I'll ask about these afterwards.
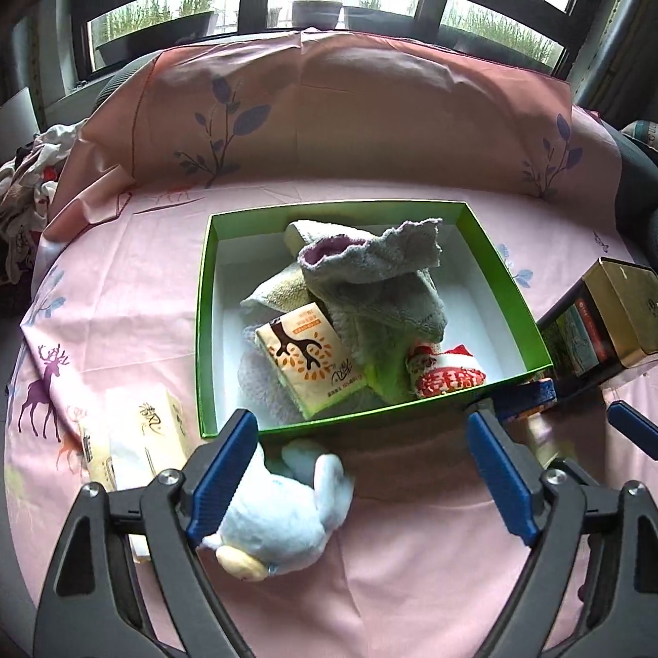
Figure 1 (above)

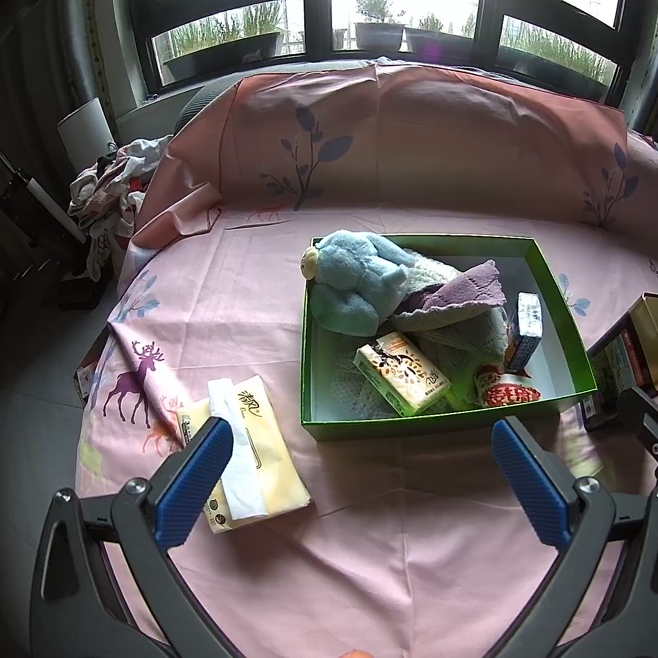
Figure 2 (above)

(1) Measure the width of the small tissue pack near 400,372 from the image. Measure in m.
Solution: 0.052 metres
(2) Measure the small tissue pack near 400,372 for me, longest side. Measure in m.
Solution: 0.073 metres
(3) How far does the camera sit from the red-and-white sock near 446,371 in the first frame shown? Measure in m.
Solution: 0.231 metres
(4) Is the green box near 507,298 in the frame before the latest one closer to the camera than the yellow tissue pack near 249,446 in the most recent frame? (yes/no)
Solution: No
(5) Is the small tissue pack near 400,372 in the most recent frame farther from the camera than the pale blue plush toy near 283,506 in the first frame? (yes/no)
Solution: Yes
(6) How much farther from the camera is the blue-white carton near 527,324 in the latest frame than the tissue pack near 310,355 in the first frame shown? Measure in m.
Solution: 0.054 metres
